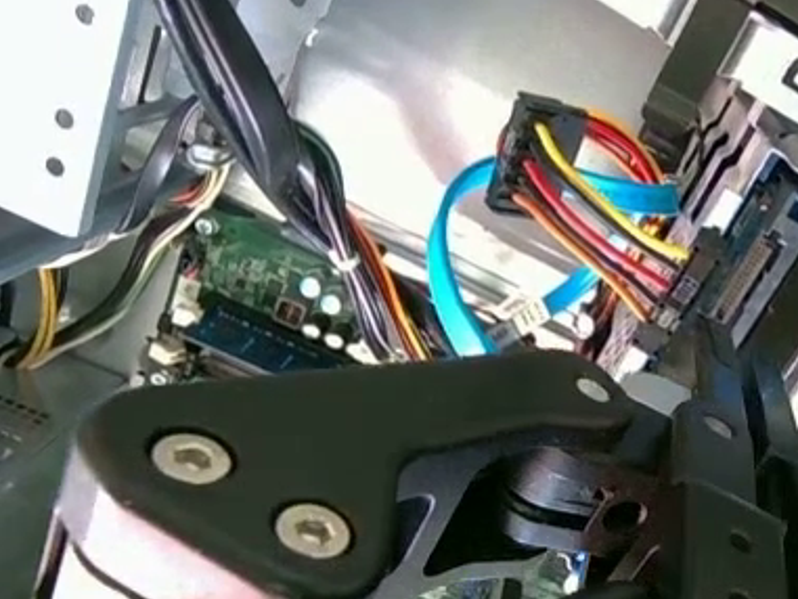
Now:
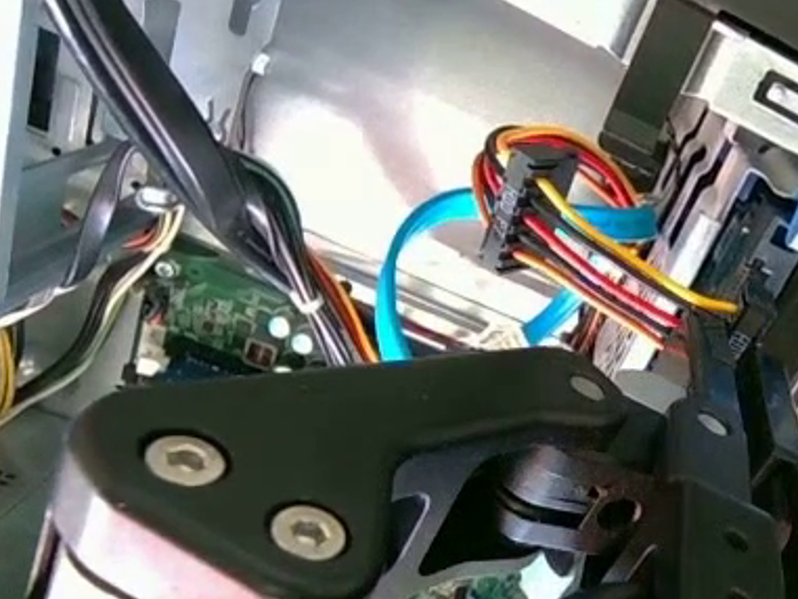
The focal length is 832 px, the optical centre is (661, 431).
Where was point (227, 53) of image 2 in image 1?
[285, 22]
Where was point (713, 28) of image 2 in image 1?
[750, 16]
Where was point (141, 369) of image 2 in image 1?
[176, 319]
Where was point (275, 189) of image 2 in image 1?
[322, 153]
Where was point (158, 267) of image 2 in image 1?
[198, 223]
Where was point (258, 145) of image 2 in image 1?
[300, 113]
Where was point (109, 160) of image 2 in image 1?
[171, 115]
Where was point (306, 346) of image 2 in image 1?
[334, 308]
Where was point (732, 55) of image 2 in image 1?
[765, 42]
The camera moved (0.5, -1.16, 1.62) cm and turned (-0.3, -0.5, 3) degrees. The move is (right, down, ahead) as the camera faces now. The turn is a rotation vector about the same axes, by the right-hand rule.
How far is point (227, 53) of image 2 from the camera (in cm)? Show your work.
Match in image 1: (285, 22)
Lens distortion: small
With the camera's turn undone = (285, 22) rotated by (0.3, 0.5, -3) degrees = (272, 38)
Shift in x = 272 - 227 = 45 px
Pixels from centre = 272 - 661 = -389 px
Depth = (focal length * move right - pixels from centre * move ahead) / shift = (832 * 0.5 - (-389) * 1.62) / 45 = (416 - (-630.18)) / 45 = 1046.18 / 45 = 23.2 cm
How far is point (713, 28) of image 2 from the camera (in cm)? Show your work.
Match in image 1: (750, 16)
Lens distortion: small
With the camera's turn undone = (750, 16) rotated by (0.3, 0.5, -3) degrees = (736, 6)
Shift in x = 736 - 713 = 23 px
Pixels from centre = 736 - 661 = 75 px
Depth = (focal length * move right - pixels from centre * move ahead) / shift = (832 * 0.5 - 75 * 1.62) / 23 = (416 - 121.5) / 23 = 294.5 / 23 = 12.8 cm
